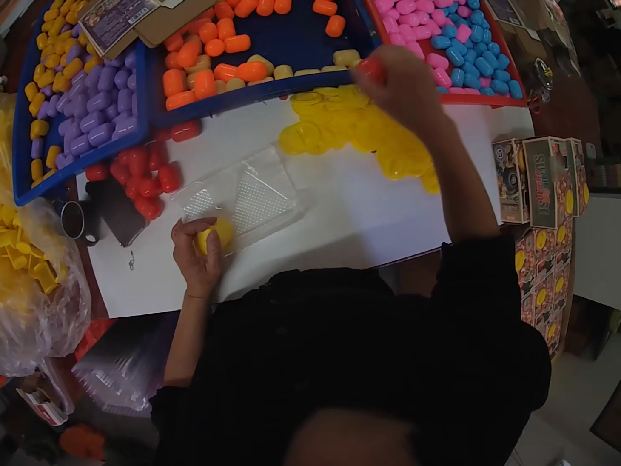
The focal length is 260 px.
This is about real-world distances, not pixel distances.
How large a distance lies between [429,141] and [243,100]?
11.15 inches

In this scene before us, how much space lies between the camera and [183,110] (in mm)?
329

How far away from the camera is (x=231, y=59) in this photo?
1.196 ft

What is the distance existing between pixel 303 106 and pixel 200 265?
286mm

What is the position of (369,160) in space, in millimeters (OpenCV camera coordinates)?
(102, -124, 431)

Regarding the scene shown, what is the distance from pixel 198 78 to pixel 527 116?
760mm

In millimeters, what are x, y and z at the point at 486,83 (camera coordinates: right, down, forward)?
(392, -327, 412)

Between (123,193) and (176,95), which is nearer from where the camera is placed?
(176,95)

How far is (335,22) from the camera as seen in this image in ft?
1.170

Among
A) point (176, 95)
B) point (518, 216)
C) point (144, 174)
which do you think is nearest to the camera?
point (176, 95)

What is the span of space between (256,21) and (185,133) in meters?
0.253

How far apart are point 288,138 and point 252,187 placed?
96 mm

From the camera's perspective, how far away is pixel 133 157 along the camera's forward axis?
32.4 centimetres

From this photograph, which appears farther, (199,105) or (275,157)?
(275,157)

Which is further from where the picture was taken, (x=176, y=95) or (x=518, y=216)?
(x=518, y=216)

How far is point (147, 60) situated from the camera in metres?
0.273

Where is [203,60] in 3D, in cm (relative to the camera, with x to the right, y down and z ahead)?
(-17.6, -28.1, 33.5)

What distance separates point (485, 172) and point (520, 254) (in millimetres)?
214

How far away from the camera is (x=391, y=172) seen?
16.96 inches

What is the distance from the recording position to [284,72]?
36.1cm

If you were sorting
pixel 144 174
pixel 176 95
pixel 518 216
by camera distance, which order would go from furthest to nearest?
pixel 518 216
pixel 144 174
pixel 176 95

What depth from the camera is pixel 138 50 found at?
10.67 inches

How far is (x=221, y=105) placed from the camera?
35.8cm
